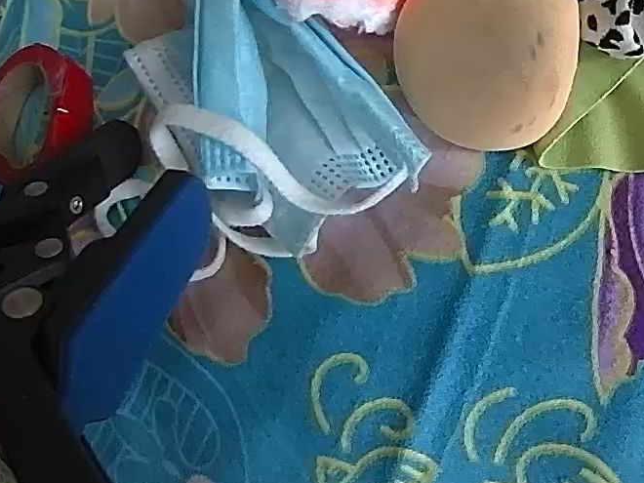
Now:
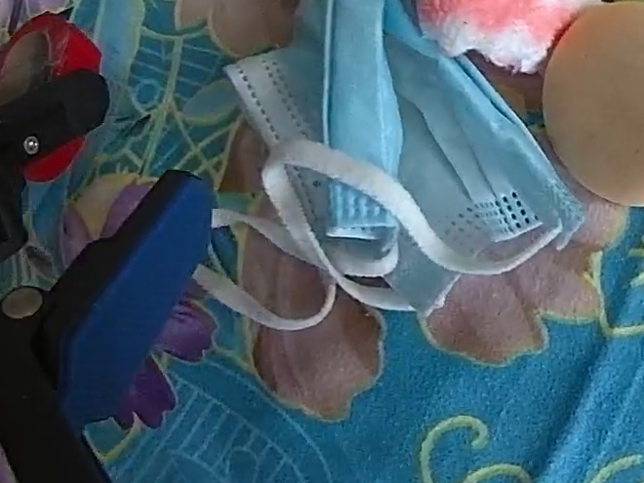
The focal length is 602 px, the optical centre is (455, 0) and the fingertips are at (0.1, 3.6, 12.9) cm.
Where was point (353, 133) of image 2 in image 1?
[215, 93]
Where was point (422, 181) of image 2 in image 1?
[291, 137]
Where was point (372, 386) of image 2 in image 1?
[264, 329]
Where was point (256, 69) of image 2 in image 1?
[147, 51]
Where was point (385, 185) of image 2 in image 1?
[243, 136]
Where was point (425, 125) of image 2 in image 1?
[293, 88]
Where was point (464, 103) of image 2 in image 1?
[317, 64]
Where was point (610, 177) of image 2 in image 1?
[455, 123]
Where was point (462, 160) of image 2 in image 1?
[325, 117]
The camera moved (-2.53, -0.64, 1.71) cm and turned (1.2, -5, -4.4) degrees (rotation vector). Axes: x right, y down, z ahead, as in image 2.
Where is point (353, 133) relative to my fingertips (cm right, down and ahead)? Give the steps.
Match in image 1: (215, 93)
Lens distortion: too large to triangulate
Estimated depth: about 12.2 cm
Right of the camera = (x - centre x) * depth / focal length = (353 - 455) * 12.2 / 602 = -2.1 cm
Down from the camera = (y - centre y) * depth / focal length = (133 - 0) * 12.2 / 602 = 2.7 cm
From the fingertips = (right, down, depth) - fingertips = (-2.1, 2.7, 12.2) - (0.1, 3.6, 12.9) = (-2.2, -0.9, -0.7) cm
Between the fingers? maybe
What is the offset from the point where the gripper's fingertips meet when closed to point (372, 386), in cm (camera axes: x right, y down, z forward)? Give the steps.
Match in image 1: (264, 329)
Lens distortion: too large to triangulate
Estimated depth: about 12.3 cm
Right of the camera: about -2.0 cm
Down from the camera: about 9.4 cm
From the fingertips = (right, down, depth) - fingertips = (-2.0, 9.4, 12.3) - (0.1, 3.6, 12.9) = (-2.1, 5.8, -0.6) cm
Between the fingers? no
